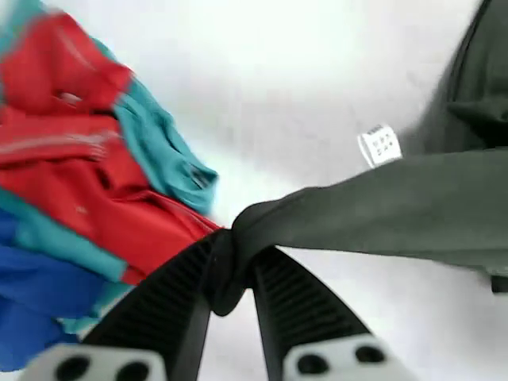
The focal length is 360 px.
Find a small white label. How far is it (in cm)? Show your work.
Location: (379, 147)
Endpoints: (361, 151), (397, 138)
Span in the image = √((397 − 361)² + (151 − 138)²) = 38 px
True span ≈ 2.5 cm
Distance = focal length × true span / span in the image = 360 × 2.5 / 38 = 23.7 cm
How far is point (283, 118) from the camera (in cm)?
25.1
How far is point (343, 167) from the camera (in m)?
0.252
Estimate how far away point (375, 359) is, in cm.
7.6
